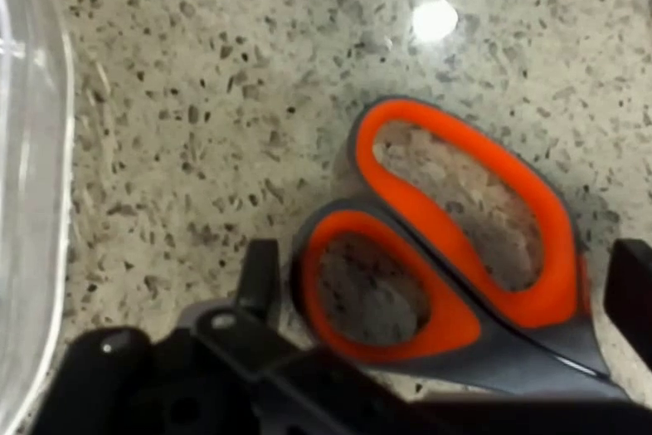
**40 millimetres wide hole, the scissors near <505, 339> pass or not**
No

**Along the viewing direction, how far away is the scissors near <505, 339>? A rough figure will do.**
16 centimetres or so.

